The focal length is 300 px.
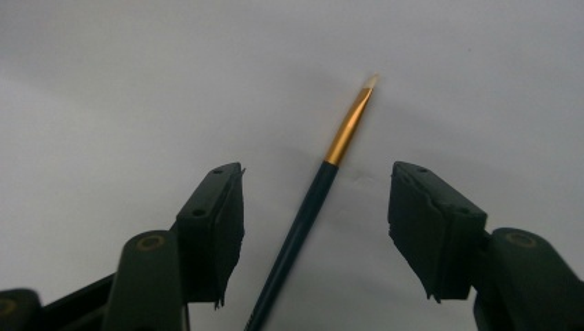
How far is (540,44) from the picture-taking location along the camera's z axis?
5.31 inches

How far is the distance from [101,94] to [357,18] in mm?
120

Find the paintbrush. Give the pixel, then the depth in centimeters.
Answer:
[303,222], 13.4 centimeters

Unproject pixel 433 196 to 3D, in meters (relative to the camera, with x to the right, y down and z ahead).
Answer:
(0.036, 0.008, 0.075)

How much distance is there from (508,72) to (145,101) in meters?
0.165

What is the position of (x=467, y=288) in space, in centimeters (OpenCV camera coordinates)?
(4.3, 3.0, 7.2)

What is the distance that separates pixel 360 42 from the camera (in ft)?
0.441

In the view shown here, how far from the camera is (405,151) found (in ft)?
0.445

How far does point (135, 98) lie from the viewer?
5.29 inches

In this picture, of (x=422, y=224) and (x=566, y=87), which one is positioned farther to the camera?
(x=566, y=87)

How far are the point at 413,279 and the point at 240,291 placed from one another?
0.080 meters

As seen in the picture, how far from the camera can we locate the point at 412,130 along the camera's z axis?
13.6 cm

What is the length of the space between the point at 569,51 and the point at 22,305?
8.11 inches

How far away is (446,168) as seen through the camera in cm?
13.6

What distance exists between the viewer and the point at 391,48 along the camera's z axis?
135mm

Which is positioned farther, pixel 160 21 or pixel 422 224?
pixel 160 21

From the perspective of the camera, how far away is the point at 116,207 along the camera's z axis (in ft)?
0.446
